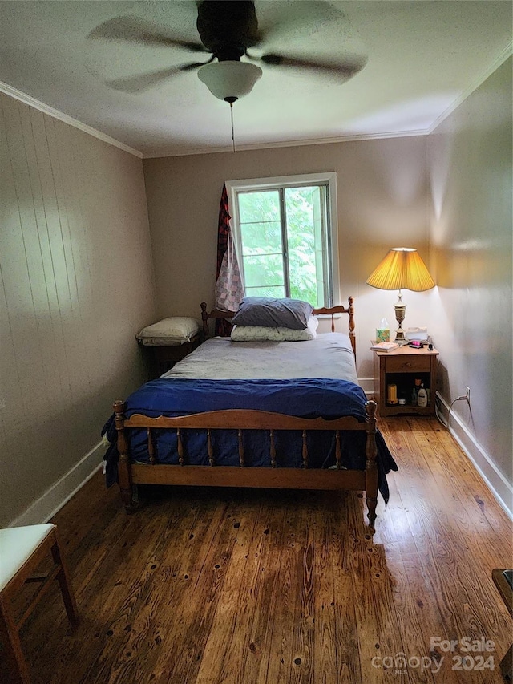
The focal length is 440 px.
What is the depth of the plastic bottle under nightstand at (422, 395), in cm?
361.1
